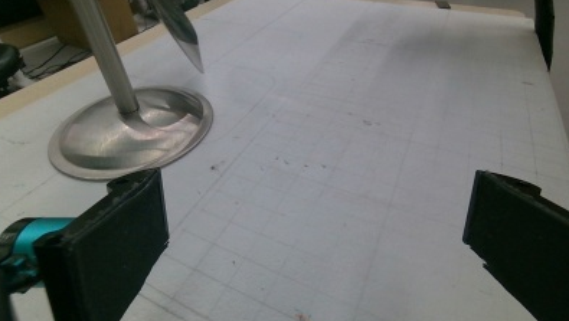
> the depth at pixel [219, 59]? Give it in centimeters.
40.9 centimeters.
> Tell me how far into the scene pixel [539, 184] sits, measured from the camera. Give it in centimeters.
Its depth is about 23.3 centimeters.
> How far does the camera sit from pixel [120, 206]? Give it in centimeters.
Looks like 6.7 centimeters.
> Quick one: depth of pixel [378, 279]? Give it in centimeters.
The depth is 18.2 centimeters.
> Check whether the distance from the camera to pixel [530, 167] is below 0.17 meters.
No.
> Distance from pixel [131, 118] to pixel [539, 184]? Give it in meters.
Just about 0.343 meters.
